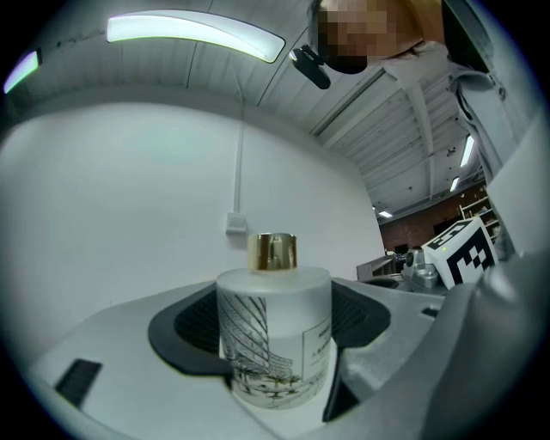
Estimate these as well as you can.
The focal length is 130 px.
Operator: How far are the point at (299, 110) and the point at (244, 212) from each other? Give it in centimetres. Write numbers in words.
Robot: one hundred thirty-three centimetres
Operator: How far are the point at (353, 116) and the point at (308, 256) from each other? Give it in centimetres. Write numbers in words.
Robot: one hundred sixty-six centimetres
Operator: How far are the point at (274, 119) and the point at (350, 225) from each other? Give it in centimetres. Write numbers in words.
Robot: one hundred twenty-nine centimetres
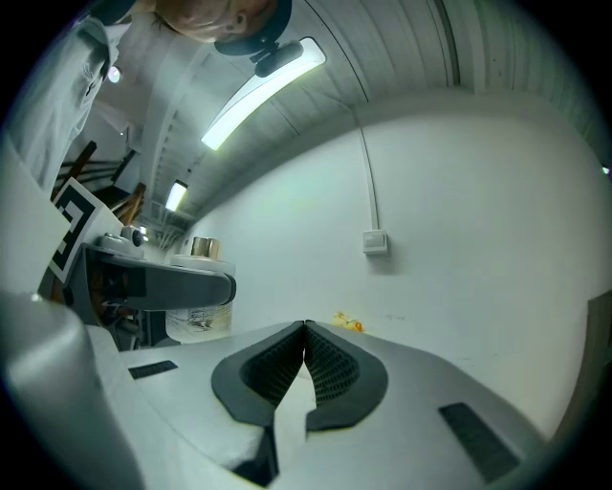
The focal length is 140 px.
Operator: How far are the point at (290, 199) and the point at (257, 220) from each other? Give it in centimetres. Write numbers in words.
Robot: thirty-three centimetres
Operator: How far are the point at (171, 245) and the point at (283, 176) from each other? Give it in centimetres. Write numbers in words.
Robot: four hundred eighty-eight centimetres
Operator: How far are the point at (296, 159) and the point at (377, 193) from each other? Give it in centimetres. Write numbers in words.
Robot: seventy-nine centimetres
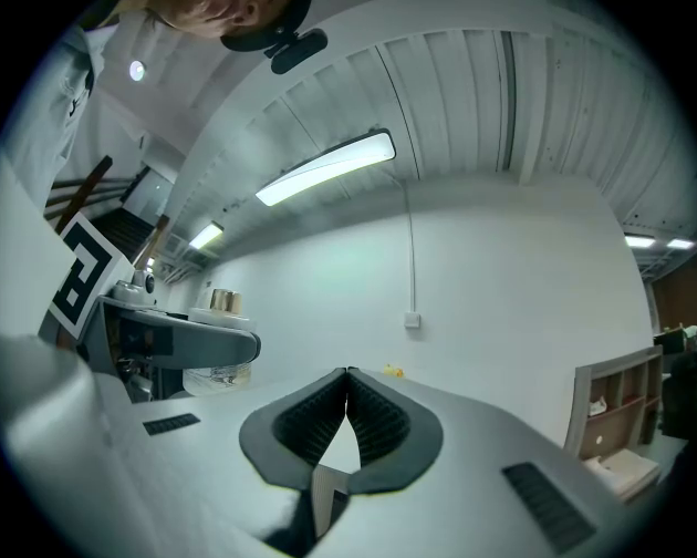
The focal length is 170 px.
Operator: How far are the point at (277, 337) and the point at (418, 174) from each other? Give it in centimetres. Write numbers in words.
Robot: one hundred ninety-eight centimetres
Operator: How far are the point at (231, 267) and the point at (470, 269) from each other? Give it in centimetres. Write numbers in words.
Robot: three hundred nine centimetres
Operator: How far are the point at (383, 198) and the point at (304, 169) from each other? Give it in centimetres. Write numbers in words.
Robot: seventy-seven centimetres
